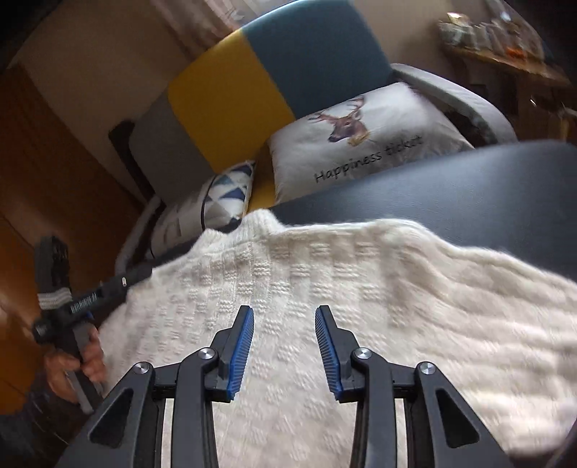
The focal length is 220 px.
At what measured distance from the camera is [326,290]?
169 mm

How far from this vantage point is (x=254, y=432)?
123mm

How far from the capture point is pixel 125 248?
77.8 centimetres

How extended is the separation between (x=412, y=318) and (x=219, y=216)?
1.924ft

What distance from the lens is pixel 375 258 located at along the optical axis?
158mm

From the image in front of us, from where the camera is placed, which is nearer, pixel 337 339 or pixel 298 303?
pixel 337 339

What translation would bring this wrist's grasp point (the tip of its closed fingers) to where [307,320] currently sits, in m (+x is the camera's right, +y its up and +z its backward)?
(0.017, -0.017, -0.034)

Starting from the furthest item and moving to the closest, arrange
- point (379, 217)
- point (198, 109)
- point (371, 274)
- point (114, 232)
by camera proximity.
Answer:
point (114, 232), point (198, 109), point (379, 217), point (371, 274)

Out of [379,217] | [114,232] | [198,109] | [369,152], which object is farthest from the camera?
[114,232]

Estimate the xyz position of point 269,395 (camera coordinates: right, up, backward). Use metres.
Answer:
(-0.010, -0.108, -0.139)

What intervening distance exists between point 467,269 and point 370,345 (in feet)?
0.288

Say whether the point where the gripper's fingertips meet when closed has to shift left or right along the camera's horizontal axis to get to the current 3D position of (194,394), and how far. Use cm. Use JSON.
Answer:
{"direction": "left", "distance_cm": 3.0}

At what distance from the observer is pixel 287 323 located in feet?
0.558

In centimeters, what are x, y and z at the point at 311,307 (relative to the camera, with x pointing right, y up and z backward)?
(2.1, -4.5, -16.8)

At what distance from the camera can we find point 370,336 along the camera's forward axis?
13.2cm

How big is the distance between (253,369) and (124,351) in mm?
263

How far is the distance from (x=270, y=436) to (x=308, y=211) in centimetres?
23.3

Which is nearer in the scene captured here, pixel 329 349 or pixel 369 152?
pixel 329 349

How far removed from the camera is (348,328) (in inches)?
5.66

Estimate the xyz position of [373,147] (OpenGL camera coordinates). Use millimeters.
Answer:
(208, 239, -445)

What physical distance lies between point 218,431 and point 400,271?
0.635ft

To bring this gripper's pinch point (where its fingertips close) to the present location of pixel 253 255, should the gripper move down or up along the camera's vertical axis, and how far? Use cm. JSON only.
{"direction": "up", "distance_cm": 3.1}

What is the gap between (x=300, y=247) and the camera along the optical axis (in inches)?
7.90

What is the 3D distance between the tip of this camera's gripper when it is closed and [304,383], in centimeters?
5.8

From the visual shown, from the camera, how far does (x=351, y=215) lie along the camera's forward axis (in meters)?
0.221

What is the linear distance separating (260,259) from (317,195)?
0.376 feet

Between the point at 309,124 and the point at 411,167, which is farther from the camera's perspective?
the point at 309,124
